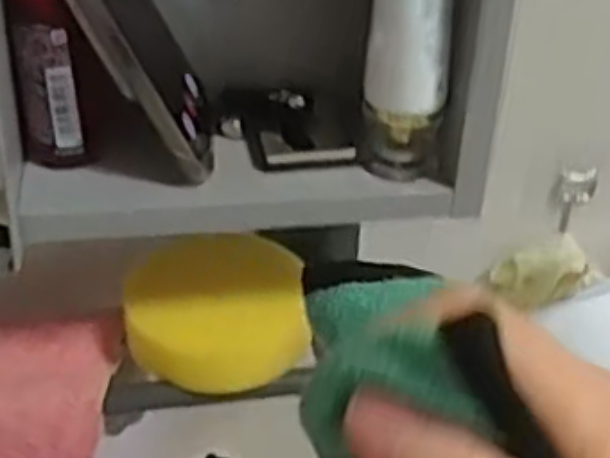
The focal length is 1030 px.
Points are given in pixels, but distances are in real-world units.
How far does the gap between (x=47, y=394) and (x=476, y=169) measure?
0.797 feet

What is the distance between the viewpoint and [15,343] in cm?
56.0

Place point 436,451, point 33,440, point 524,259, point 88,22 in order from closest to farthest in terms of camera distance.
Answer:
1. point 436,451
2. point 88,22
3. point 33,440
4. point 524,259

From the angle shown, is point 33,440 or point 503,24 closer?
point 503,24

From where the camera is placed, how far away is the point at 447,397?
20.0 cm

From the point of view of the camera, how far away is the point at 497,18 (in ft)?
1.43

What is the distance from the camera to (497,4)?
433mm

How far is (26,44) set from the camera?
454 mm

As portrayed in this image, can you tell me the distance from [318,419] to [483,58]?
26.8 centimetres

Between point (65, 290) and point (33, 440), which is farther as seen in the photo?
point (65, 290)

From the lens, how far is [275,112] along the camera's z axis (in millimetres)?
512

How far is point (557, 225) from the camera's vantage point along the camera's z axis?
25.97 inches

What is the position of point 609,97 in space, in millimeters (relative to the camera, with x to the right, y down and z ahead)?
(187, -81, 617)

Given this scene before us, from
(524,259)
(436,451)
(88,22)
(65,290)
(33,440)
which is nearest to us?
(436,451)

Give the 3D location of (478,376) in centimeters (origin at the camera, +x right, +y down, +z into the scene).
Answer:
(3.4, 2.9, 20.0)

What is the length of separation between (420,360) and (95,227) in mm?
294

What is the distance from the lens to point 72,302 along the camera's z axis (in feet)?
2.39

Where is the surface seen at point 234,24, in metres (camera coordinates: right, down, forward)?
(-0.035, -0.103, 0.520)

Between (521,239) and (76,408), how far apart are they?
0.967 feet

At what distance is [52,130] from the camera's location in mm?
474

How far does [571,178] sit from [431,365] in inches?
18.52

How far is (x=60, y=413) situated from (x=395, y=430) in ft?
1.18

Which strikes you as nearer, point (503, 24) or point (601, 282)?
point (503, 24)
